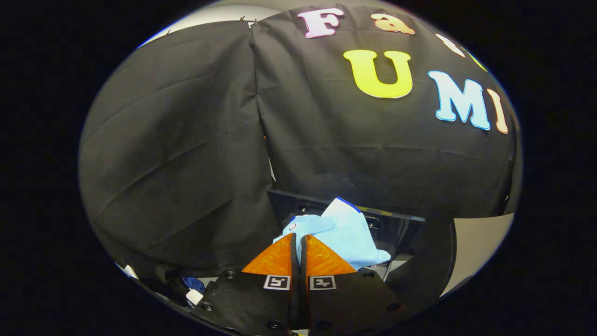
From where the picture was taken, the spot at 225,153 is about 64.2 cm away.
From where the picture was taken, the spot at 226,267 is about 75.1 cm away.
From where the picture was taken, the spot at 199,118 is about 51.0 cm away.
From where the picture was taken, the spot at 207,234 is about 64.7 cm away.
